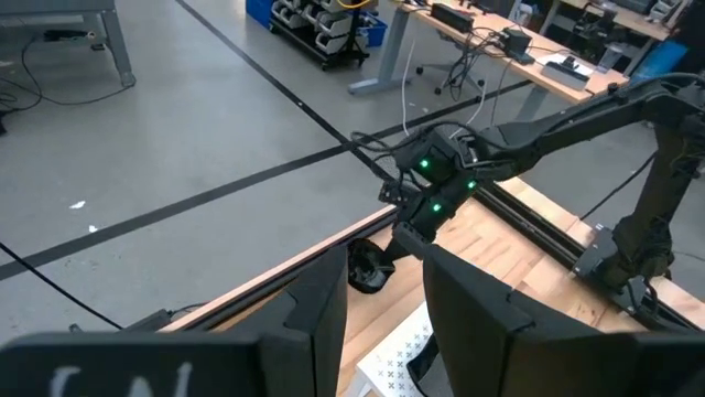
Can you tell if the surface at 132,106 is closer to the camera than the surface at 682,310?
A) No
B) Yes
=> A
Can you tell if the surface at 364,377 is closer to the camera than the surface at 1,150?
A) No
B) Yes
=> B
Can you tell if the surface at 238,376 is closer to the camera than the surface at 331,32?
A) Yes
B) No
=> A
